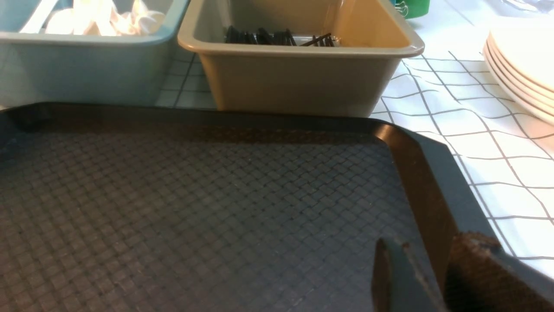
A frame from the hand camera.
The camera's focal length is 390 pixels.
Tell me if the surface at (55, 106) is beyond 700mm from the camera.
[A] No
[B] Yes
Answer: A
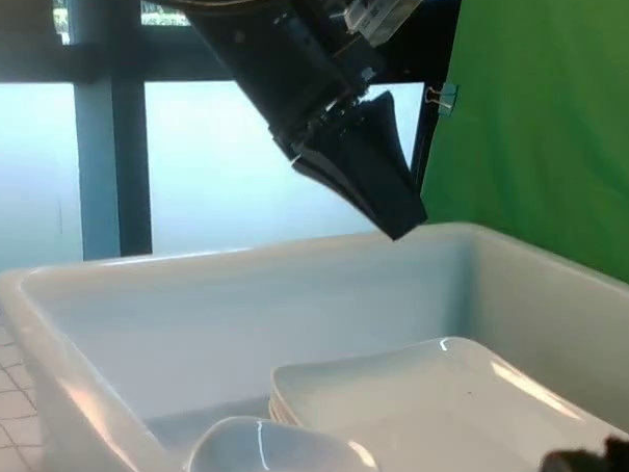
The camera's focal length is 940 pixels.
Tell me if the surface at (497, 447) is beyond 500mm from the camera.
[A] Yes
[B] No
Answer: A
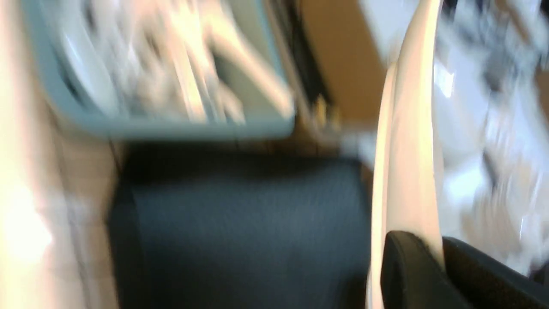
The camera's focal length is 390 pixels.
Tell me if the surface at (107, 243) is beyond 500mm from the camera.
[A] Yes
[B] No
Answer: B
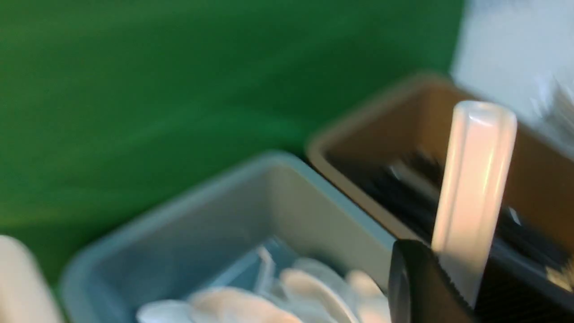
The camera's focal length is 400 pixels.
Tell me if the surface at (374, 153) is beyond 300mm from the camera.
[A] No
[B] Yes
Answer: B
